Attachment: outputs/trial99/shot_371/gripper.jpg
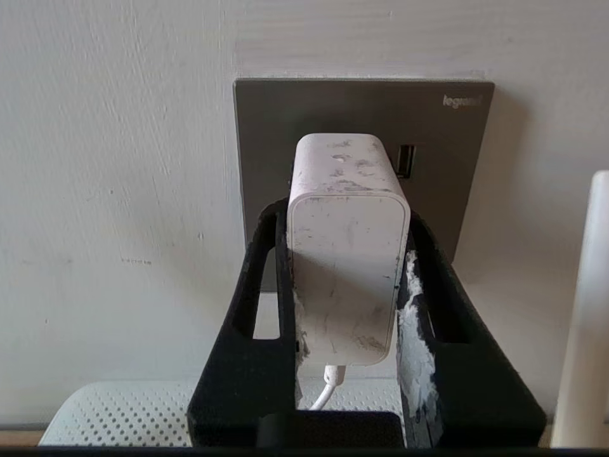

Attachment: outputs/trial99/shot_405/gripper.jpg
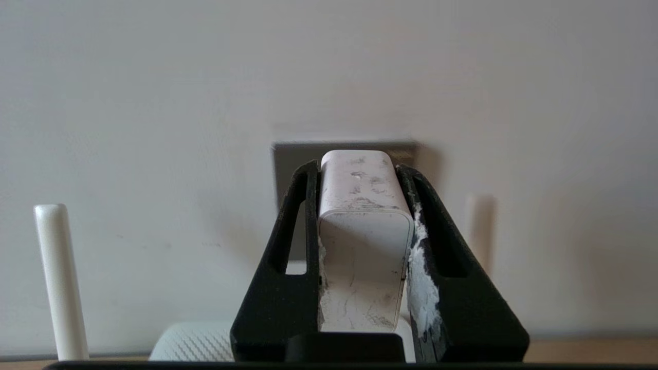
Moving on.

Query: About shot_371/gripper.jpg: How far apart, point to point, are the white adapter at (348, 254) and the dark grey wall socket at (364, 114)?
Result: About 62 millimetres.
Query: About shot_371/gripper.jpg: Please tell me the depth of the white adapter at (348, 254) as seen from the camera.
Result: About 97 millimetres.
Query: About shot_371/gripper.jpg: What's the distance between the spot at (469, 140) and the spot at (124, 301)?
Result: About 160 millimetres.
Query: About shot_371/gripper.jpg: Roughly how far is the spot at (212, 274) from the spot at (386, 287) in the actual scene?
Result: About 99 millimetres.
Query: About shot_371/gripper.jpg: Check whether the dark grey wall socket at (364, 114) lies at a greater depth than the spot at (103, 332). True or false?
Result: False.
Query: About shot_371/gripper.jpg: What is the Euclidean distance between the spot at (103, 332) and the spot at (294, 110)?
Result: About 142 millimetres.
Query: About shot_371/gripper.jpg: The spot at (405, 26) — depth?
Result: About 132 millimetres.
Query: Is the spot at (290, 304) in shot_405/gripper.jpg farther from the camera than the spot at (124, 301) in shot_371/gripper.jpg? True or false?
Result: False.
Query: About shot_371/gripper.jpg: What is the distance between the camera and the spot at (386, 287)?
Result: About 101 millimetres.
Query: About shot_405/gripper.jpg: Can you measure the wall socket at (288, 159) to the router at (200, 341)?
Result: About 165 millimetres.
